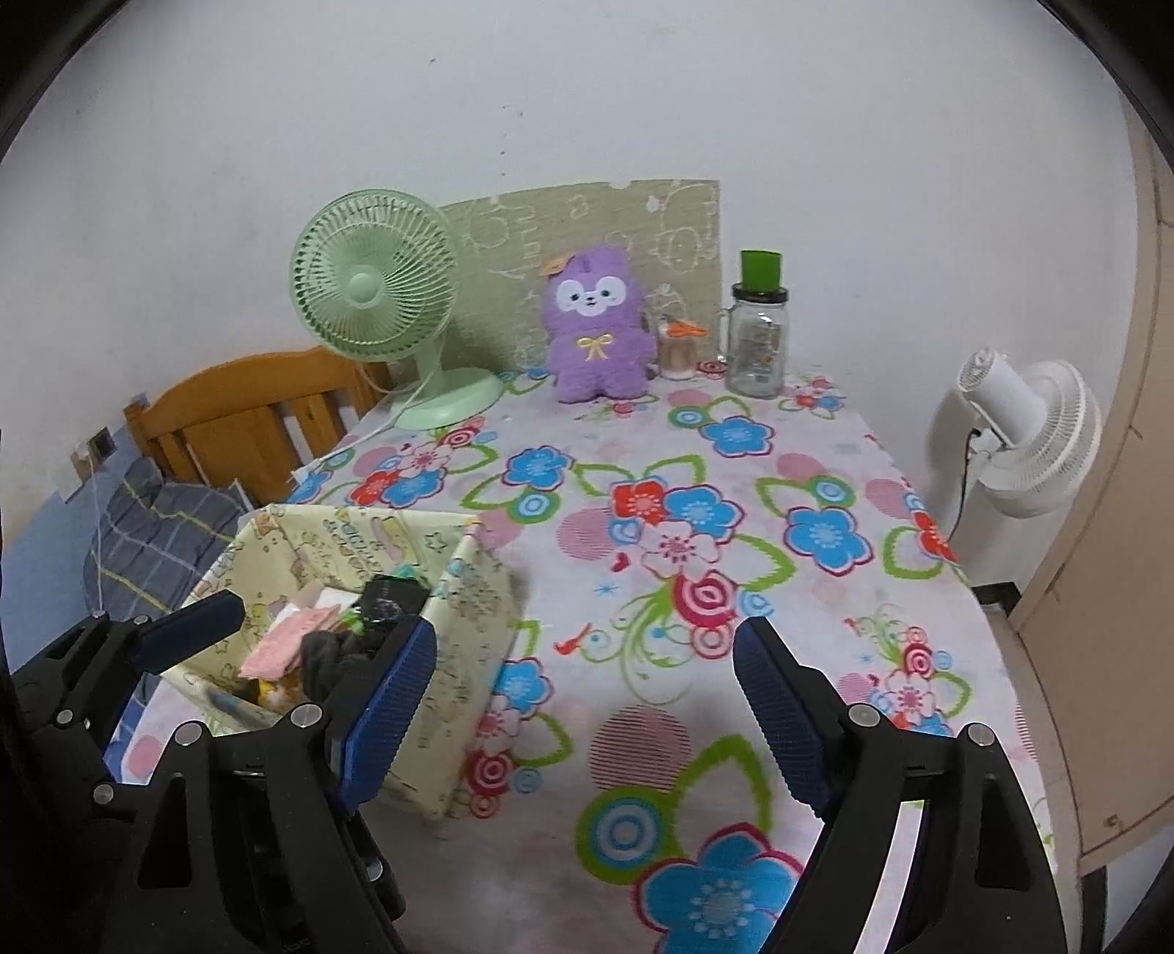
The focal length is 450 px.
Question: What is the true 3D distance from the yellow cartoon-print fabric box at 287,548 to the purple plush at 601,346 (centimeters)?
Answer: 42 centimeters

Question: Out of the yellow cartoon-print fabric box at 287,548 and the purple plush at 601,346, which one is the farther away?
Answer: The purple plush

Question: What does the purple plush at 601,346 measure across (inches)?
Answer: 5 inches

